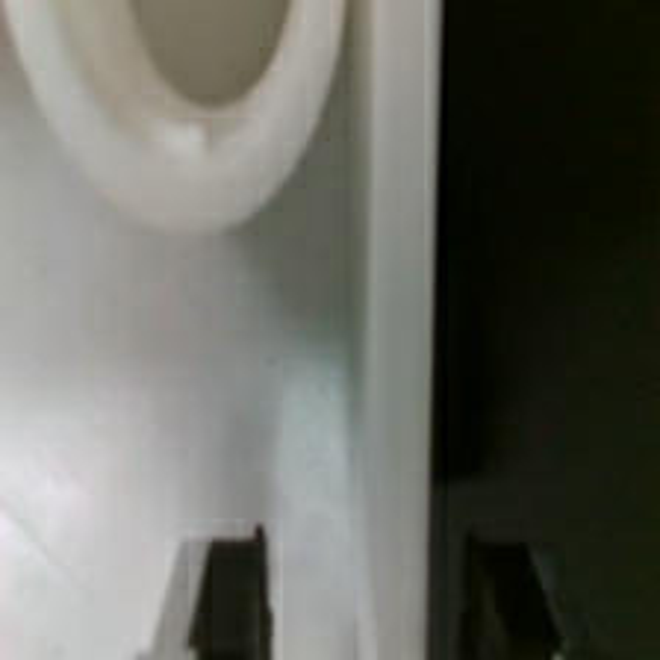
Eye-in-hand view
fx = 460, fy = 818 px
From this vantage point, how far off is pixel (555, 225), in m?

Its depth is about 0.092 meters.

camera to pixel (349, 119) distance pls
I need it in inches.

It's roughly 3.3 inches from the lens.

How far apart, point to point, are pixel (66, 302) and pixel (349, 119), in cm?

Best guess: 5.5 centimeters.

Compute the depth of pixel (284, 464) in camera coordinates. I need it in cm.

9.7 centimeters, roughly.

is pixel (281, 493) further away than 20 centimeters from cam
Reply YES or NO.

NO

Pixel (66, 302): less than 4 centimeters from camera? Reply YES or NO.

NO

